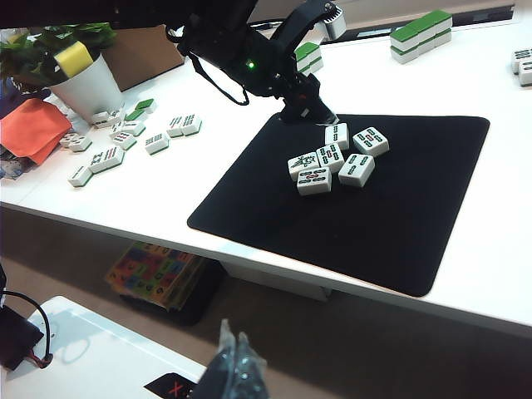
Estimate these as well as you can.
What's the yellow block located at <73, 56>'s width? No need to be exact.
0.08 m
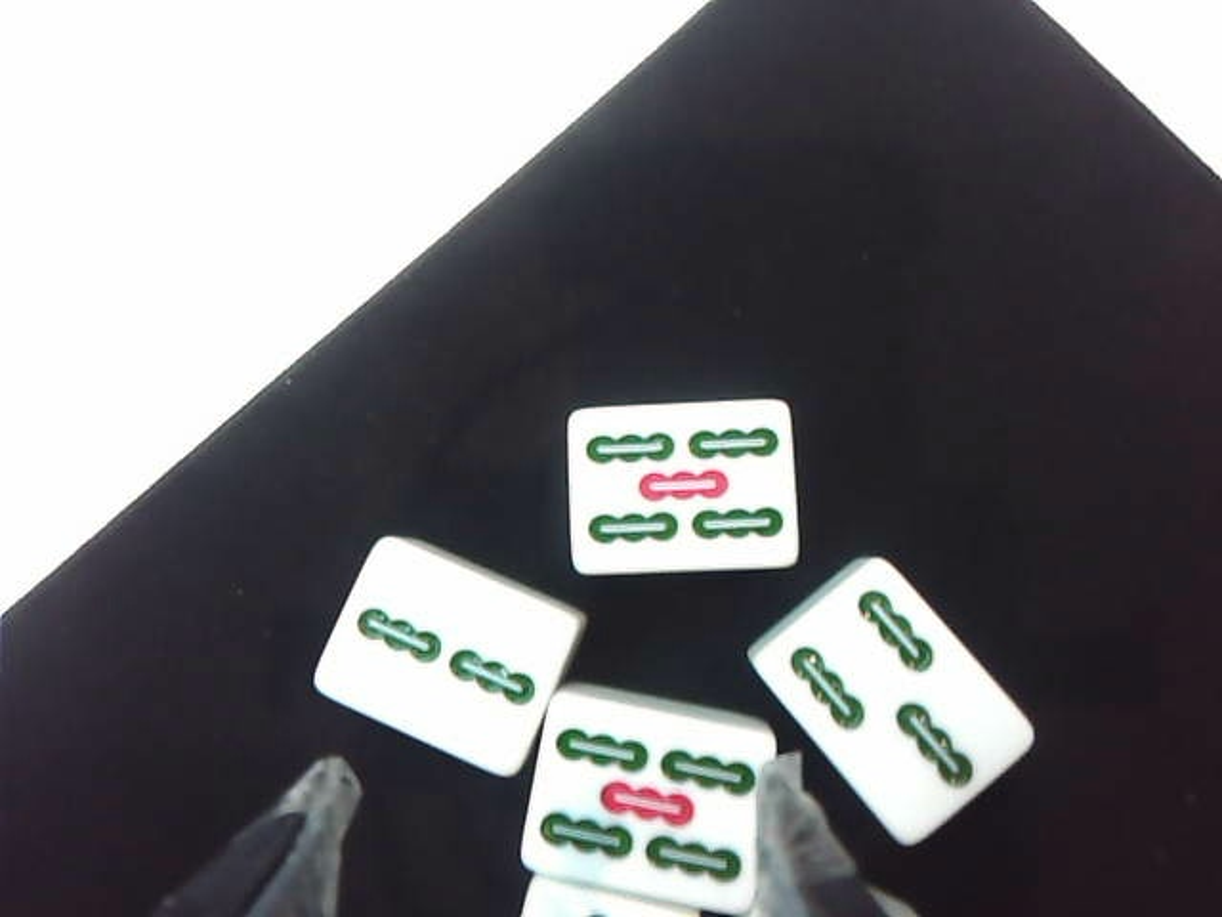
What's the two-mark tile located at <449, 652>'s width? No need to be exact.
0.04 m
